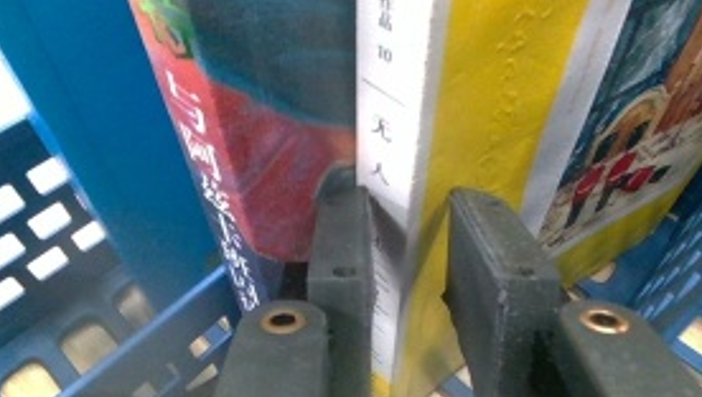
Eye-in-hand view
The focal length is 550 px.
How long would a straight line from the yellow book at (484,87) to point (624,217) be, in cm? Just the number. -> 14.4
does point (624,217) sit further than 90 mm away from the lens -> yep
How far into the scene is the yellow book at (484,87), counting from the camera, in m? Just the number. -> 0.084
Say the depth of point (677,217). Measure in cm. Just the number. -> 24.0
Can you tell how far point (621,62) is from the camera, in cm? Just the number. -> 11.3
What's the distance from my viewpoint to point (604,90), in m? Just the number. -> 0.117
